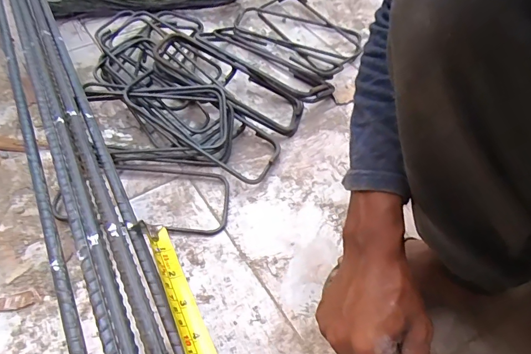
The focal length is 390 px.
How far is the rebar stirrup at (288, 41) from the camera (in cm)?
80.1
